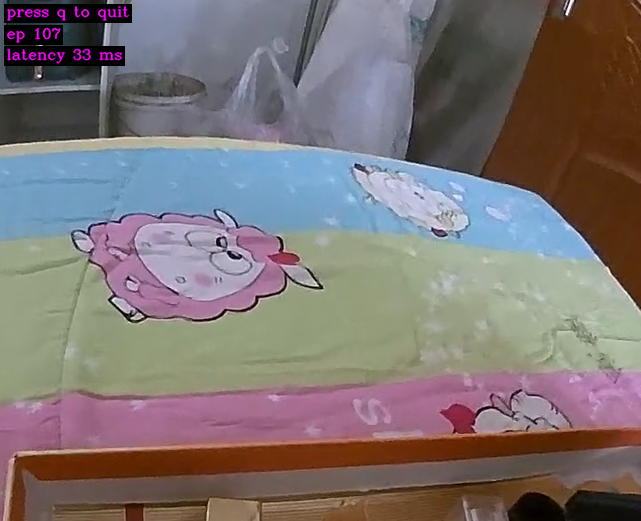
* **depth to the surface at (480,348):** 1 ft
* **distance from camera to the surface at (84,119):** 5 ft
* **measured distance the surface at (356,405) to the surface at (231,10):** 6 ft
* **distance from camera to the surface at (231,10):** 6 ft
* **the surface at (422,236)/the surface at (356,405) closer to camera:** the surface at (356,405)
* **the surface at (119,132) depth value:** 5 ft
